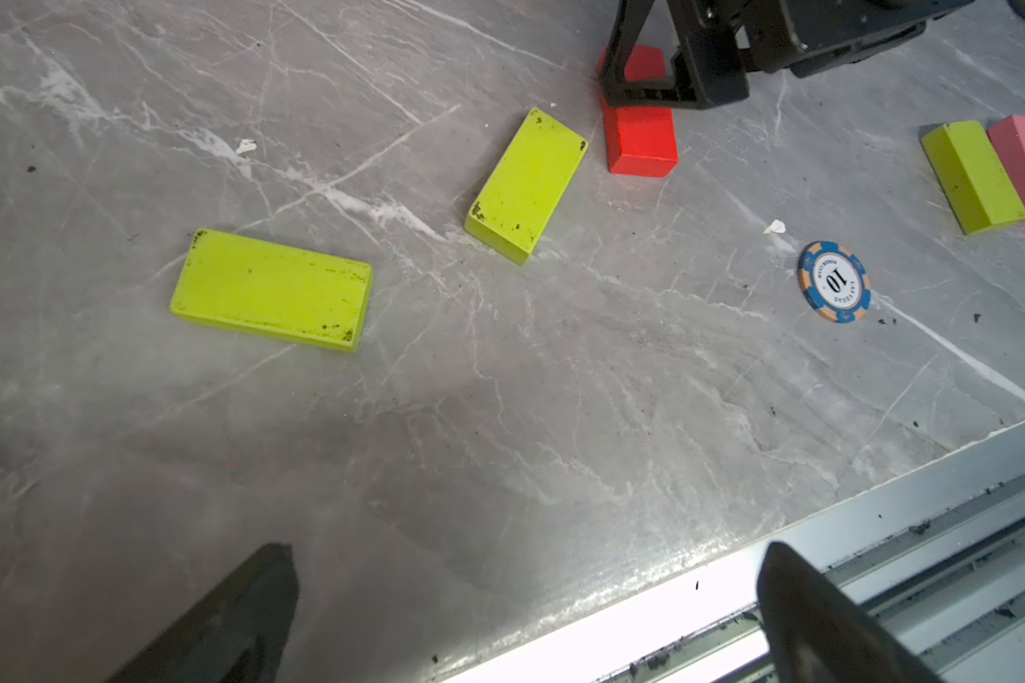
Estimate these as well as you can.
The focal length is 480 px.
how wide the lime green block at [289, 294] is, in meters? 0.030 meters
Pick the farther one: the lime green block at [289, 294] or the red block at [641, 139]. The red block
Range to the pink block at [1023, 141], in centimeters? 28.8 centimeters
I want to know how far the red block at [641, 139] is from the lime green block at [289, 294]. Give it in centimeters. 16.3 centimeters
